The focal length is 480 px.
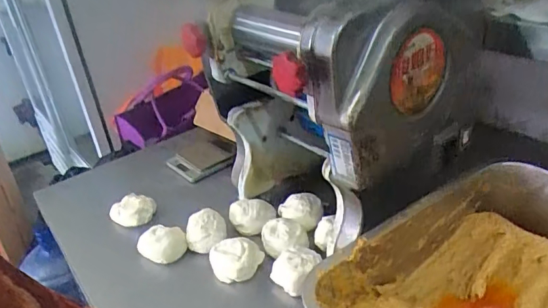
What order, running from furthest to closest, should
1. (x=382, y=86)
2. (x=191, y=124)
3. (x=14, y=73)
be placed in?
(x=14, y=73) → (x=191, y=124) → (x=382, y=86)

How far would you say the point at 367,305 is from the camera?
19.12 inches

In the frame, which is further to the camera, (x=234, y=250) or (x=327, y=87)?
(x=234, y=250)

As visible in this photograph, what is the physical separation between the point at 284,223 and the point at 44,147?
2074mm

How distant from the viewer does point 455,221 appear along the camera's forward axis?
588 millimetres

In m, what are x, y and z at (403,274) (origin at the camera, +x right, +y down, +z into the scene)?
(0.147, 0.136, 0.538)

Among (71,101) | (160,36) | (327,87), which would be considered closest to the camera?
(327,87)

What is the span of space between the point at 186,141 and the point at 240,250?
1.352 feet

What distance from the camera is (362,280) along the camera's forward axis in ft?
1.613

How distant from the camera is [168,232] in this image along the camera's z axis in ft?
2.364

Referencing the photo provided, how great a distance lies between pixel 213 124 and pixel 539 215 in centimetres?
64.3

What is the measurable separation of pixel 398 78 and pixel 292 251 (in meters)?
0.270

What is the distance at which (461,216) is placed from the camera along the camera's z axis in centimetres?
59.4

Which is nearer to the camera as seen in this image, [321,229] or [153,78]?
[321,229]

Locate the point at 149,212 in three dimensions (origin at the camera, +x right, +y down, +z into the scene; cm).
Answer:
(-21.1, 10.0, 80.9)

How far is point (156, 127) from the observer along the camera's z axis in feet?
3.594

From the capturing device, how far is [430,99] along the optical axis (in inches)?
23.27

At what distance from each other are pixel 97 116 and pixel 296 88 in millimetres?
1090

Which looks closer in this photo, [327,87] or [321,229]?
[327,87]

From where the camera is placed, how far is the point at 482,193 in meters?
0.597

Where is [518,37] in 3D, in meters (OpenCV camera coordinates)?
(0.349, -0.167, 0.680)

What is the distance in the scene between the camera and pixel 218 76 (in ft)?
2.227

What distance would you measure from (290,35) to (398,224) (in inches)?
9.77
